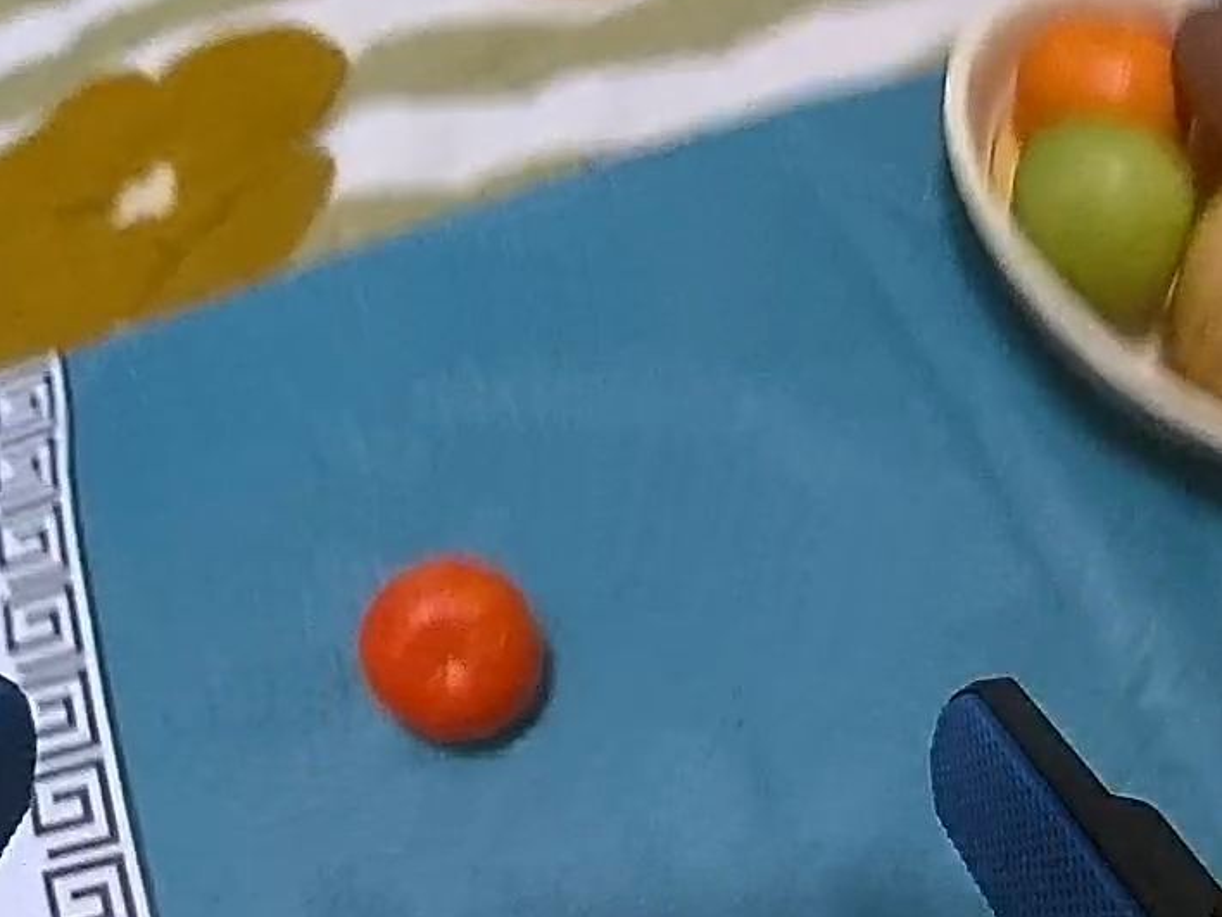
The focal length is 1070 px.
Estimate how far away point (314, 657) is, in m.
0.242
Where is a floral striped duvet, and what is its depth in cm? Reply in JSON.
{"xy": [154, 31], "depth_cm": 68.0}
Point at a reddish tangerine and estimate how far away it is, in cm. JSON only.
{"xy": [453, 646], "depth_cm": 20.9}
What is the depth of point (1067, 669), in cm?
21.6
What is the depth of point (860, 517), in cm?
24.5
